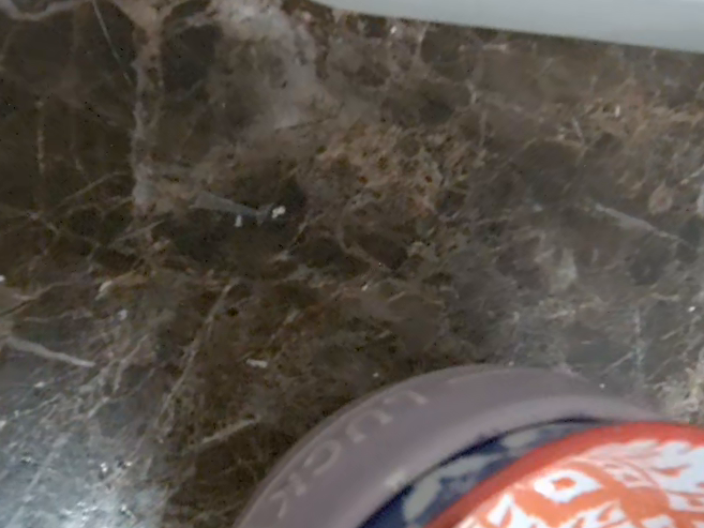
From where this photo was taken, how far away is point (218, 65)? -> Approx. 15.1cm
Quick check: how far is point (141, 485) from point (222, 207)? -> Approx. 5.9cm
Which one is deeper in the image, point (623, 232) or point (25, 356)? -> Point (623, 232)
Tell me how far it is between point (218, 65) and point (190, 341). -> Approx. 5.6cm
Compute the depth of point (190, 341) in camera coordinates. -> Approx. 15.8cm
I'd like to know which is nearer the camera: point (583, 358) or point (141, 485). -> Point (141, 485)
